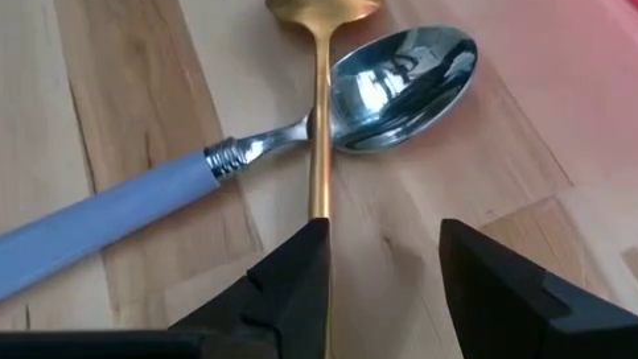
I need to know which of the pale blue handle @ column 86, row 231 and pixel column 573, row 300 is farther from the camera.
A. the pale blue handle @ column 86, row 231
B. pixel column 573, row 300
A. the pale blue handle @ column 86, row 231
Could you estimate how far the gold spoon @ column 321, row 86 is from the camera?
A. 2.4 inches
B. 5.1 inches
B. 5.1 inches
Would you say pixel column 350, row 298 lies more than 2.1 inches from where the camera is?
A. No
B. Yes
B. Yes
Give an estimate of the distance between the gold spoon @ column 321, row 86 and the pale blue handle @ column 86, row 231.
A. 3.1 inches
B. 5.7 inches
A. 3.1 inches
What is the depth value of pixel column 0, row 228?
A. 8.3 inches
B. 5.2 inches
B. 5.2 inches
